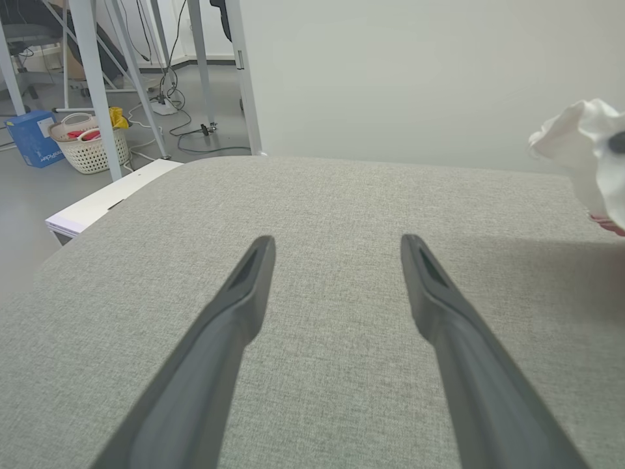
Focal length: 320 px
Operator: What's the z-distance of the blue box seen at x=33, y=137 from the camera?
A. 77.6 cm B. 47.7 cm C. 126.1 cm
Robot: C.
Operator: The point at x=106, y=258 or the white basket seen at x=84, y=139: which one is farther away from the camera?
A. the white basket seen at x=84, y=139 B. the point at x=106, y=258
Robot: A.
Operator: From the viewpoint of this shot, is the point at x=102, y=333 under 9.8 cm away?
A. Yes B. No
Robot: B.
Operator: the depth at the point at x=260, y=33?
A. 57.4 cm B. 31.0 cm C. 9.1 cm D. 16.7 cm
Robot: A.
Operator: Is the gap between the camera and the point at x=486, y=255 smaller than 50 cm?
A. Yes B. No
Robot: A.
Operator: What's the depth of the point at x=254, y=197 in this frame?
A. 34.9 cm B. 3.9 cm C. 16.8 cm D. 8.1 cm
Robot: A.
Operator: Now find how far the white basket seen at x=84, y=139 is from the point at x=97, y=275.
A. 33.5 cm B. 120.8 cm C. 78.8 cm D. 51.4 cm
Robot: B.
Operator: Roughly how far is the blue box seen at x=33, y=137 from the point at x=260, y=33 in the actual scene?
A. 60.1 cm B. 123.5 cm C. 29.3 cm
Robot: B.
